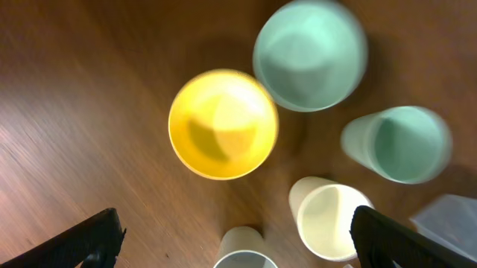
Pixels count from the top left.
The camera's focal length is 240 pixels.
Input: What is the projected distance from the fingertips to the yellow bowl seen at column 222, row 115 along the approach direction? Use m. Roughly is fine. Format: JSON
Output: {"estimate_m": 0.22}
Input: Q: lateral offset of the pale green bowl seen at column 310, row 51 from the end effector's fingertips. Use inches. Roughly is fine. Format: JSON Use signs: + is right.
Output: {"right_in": 4}
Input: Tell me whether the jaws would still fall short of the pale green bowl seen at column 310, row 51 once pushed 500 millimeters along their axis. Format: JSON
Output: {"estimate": false}
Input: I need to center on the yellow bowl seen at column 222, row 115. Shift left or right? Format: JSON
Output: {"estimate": "left"}
